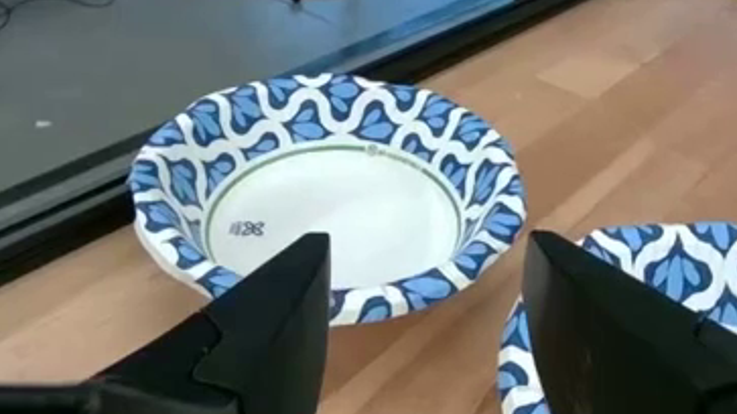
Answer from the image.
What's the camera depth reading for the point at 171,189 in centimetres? about 30.8cm
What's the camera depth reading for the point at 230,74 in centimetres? about 213.5cm
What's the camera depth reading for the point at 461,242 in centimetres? about 31.0cm
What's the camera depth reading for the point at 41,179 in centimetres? about 164.3cm
